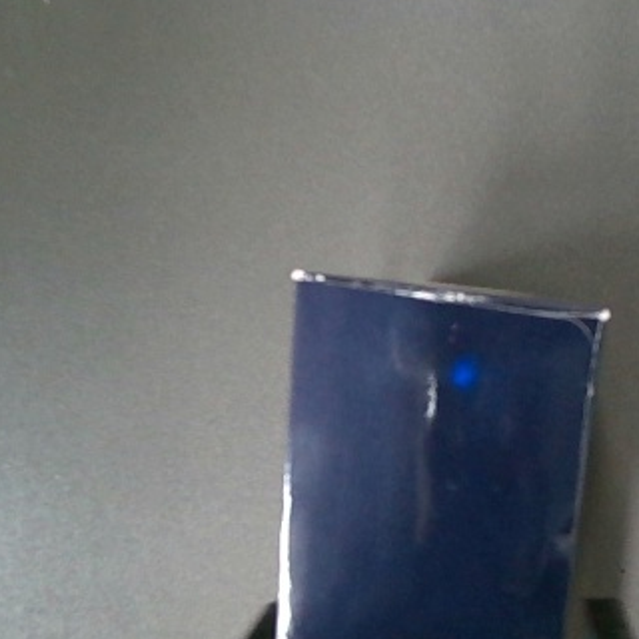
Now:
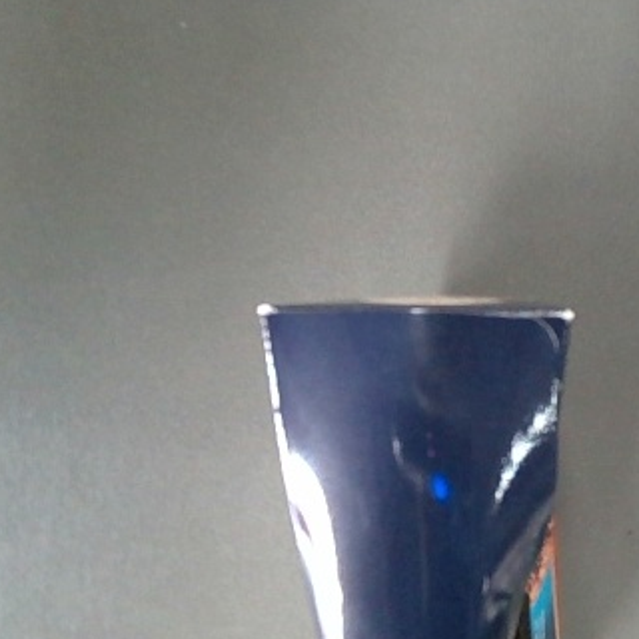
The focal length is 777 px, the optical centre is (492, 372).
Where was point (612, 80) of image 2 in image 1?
[575, 13]
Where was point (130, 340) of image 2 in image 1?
[20, 385]
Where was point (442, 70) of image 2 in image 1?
[363, 21]
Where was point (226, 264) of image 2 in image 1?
[124, 284]
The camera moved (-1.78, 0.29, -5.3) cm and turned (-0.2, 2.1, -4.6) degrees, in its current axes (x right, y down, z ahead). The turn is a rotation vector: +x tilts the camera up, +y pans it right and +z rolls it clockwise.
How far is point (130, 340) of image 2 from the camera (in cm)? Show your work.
Same point in image 1: (20, 385)
Lens distortion: small
With the camera's turn undone = (20, 385) rotated by (0.2, -2.1, 4.6) degrees = (-19, 343)
Disparity in x = -19 - 130 = -149 px
Pixels from centre = -19 - 492 = -511 px
Depth = (focal length * move right - pixels from centre * move ahead) / disparity = (777 * (-1.78) - (-511) * (-5.3)) / (-149) = (-1383.06 - 2708.3) / (-149) = -4091.36 / (-149) = 27.5 cm
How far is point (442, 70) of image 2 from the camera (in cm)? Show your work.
Same point in image 1: (363, 21)
Lens distortion: small
With the camera's turn undone = (363, 21) rotated by (0.2, -2.1, 4.6) degrees = (362, 5)
Disparity in x = 362 - 442 = -80 px
Pixels from centre = 362 - 492 = -130 px
Depth = (focal length * move right - pixels from centre * move ahead) / disparity = (777 * (-1.78) - (-130) * (-5.3)) / (-80) = (-1383.06 - 689) / (-80) = -2072.06 / (-80) = 25.9 cm
